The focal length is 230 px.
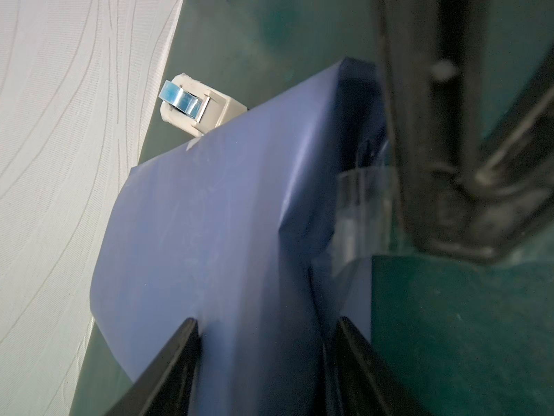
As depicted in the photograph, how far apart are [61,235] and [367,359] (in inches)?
18.72

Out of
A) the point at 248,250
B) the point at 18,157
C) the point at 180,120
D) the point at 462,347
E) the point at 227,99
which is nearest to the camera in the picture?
the point at 248,250

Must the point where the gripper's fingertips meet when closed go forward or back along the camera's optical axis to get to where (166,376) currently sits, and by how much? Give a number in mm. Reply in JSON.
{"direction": "back", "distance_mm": 30}

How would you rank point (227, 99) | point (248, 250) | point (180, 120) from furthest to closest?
1. point (180, 120)
2. point (227, 99)
3. point (248, 250)

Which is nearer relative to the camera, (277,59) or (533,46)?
(533,46)

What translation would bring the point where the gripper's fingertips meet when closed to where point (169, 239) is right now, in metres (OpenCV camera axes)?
(-0.054, -0.032, 0.031)

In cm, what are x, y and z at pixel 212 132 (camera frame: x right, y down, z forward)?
(-3.7, -4.0, 12.9)

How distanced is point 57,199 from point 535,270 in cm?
52.4

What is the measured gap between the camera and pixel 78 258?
0.378 m

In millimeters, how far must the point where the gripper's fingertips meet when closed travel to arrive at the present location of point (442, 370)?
78

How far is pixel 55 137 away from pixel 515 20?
0.529 metres

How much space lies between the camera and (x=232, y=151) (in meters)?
0.107

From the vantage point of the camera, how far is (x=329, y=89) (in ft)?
0.255

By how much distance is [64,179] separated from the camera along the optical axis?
14.29 inches

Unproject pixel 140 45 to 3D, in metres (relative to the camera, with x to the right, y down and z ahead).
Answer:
(-0.281, -0.312, 0.455)

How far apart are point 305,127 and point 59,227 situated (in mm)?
461

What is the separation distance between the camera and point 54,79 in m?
0.352

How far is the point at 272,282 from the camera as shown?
0.074 meters

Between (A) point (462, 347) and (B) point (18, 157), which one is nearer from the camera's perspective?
(A) point (462, 347)

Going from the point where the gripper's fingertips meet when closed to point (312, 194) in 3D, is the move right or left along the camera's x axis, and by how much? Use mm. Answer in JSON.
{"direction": "right", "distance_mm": 17}

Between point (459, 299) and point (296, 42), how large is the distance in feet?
0.736

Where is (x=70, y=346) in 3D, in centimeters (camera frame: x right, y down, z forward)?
(-34.2, 21.4, 37.3)

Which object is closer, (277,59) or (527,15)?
(527,15)

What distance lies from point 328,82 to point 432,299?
10.2 centimetres

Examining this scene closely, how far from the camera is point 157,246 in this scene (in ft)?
0.446

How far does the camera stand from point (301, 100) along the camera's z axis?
0.084 m

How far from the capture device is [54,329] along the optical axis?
35.7 cm
